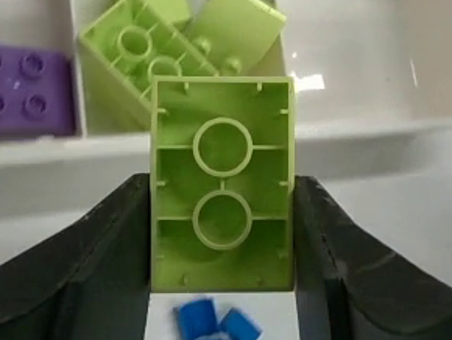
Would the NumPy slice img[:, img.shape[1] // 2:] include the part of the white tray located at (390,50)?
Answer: yes
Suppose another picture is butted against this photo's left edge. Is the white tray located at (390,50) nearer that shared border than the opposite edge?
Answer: no
